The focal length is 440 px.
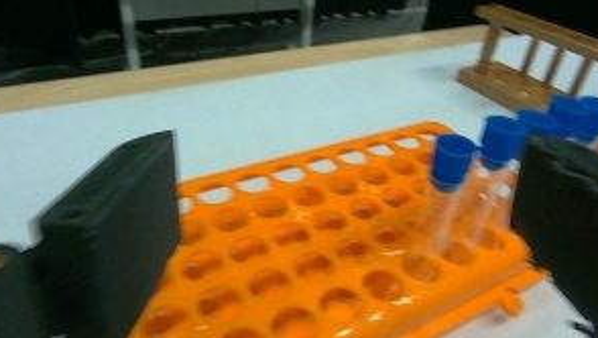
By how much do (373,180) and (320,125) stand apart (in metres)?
0.138

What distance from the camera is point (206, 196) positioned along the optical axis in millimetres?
311

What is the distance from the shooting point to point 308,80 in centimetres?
47.2

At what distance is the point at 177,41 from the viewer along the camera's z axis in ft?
6.844

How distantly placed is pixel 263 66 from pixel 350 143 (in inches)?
11.16

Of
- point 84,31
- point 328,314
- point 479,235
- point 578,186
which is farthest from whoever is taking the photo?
point 84,31

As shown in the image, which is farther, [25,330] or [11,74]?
[11,74]

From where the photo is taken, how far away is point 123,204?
0.071 meters

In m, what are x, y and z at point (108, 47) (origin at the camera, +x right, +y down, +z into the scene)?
(-0.868, -0.554, 1.997)

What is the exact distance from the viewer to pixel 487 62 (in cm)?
47.8

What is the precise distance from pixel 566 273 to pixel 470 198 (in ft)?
0.389

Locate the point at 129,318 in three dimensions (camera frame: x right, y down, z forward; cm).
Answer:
(-2.8, 2.4, 7.4)

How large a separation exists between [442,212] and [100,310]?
0.159m

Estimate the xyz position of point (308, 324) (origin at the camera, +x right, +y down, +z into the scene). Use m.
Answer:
(0.004, 0.063, 0.182)

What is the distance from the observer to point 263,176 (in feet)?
0.845

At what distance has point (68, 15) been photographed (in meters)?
1.473

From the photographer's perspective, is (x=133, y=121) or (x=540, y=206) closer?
(x=540, y=206)

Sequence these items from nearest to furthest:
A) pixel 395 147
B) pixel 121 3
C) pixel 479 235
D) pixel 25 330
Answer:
pixel 25 330
pixel 479 235
pixel 395 147
pixel 121 3

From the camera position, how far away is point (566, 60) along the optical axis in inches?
22.60

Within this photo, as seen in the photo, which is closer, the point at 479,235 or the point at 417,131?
the point at 479,235

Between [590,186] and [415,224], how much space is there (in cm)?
15.9

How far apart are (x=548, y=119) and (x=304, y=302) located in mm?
131

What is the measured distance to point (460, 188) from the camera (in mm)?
186
